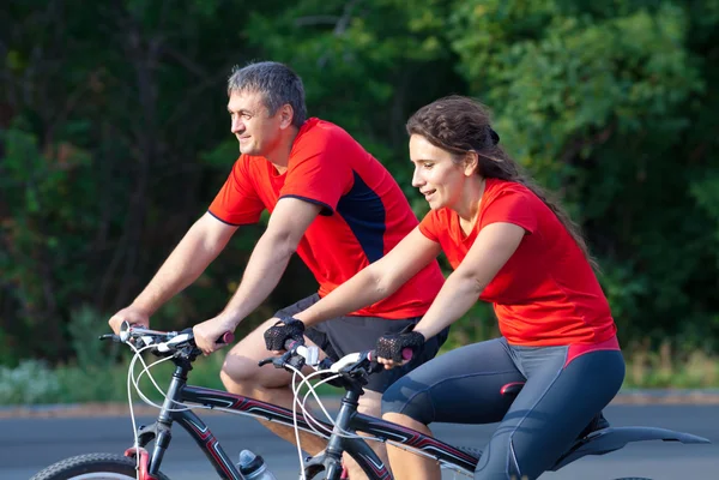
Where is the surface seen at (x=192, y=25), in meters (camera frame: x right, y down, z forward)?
(-2.62, -3.35, 40.41)

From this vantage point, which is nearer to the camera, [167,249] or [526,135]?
[526,135]

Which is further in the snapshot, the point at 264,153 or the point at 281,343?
the point at 264,153

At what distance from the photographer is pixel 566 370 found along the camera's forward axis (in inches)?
318

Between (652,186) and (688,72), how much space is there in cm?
703

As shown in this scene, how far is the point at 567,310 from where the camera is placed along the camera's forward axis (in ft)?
26.8

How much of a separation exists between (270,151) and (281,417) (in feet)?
4.60

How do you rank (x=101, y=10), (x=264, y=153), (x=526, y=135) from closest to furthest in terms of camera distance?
(x=264, y=153) < (x=526, y=135) < (x=101, y=10)

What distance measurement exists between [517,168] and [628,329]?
31.7 meters

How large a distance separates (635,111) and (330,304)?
1079 inches

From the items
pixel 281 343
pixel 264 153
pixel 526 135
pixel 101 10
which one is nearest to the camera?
pixel 281 343

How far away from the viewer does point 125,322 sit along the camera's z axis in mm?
8625

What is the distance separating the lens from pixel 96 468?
312 inches

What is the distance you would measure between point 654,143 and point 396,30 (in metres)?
4.41

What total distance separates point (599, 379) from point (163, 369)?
19.1 meters

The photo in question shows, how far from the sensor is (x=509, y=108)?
34.9 m

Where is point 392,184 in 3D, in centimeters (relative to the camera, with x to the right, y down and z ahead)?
(13, -21, 992)

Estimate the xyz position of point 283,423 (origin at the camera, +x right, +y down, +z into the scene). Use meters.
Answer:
(-0.25, 0.60, 8.41)

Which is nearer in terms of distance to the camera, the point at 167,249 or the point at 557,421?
the point at 557,421

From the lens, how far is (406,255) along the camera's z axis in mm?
8594

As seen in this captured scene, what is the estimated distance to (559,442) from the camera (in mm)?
8023

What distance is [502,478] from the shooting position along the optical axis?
26.0 ft

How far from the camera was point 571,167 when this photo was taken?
3625cm
